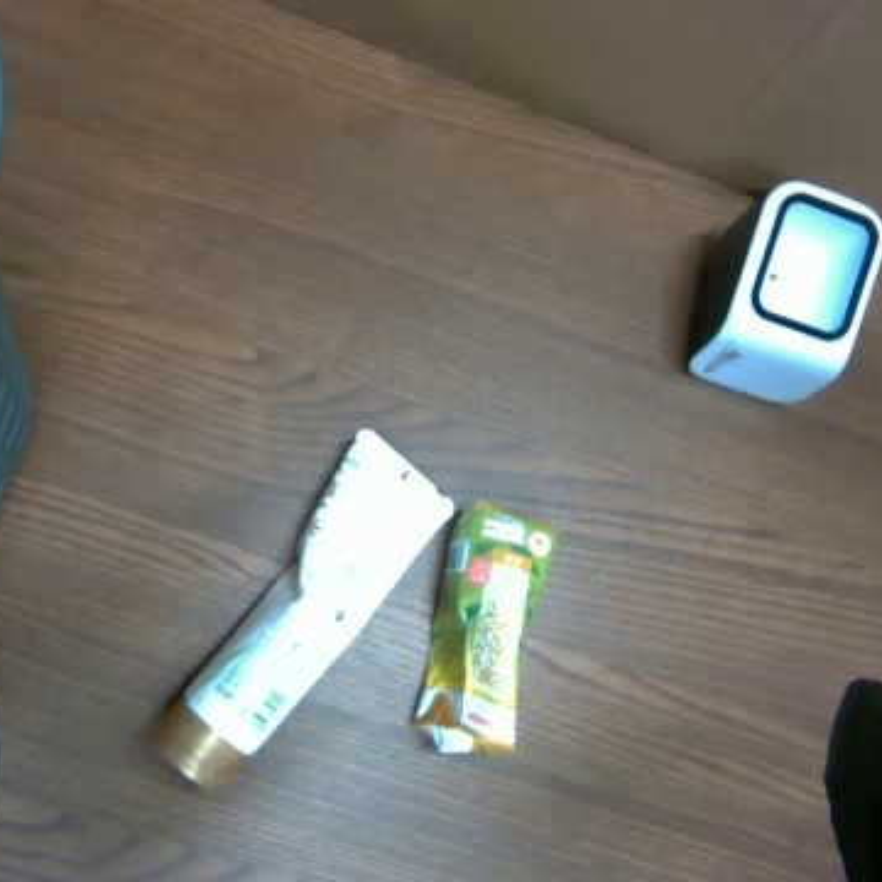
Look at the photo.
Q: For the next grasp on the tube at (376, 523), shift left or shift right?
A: left
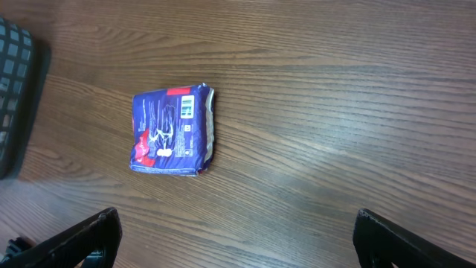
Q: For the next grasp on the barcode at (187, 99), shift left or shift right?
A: left
